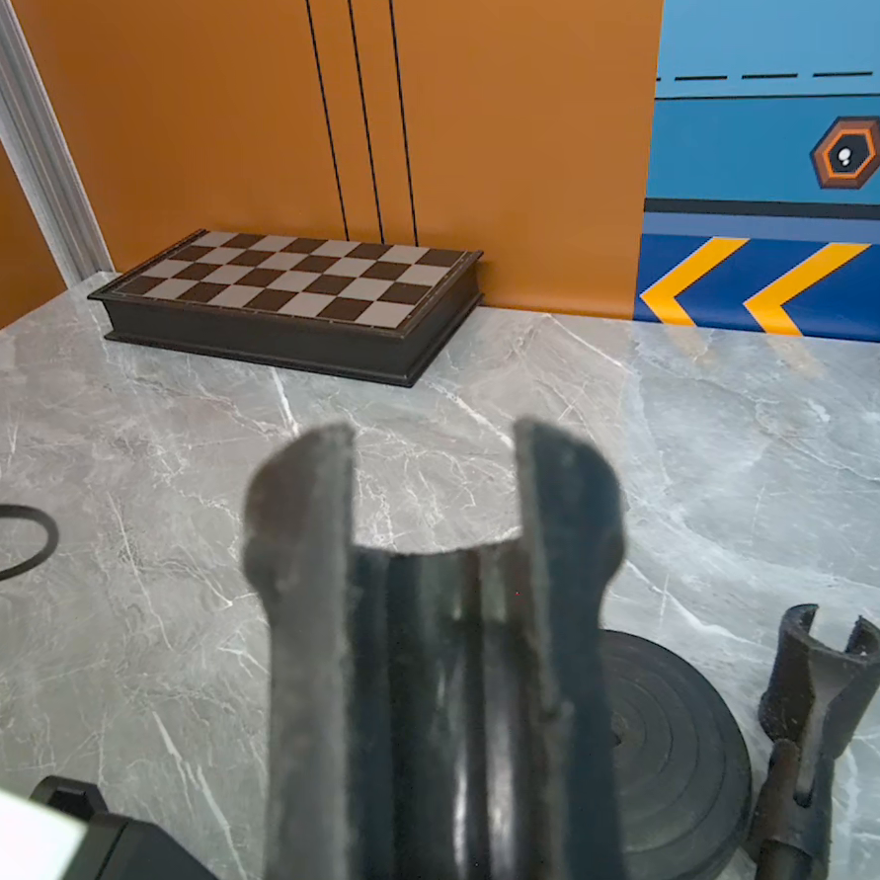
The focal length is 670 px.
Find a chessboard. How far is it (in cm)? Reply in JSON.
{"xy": [353, 309], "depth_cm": 51.8}
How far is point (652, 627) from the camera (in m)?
0.324
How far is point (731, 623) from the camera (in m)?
0.321
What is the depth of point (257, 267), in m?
0.597
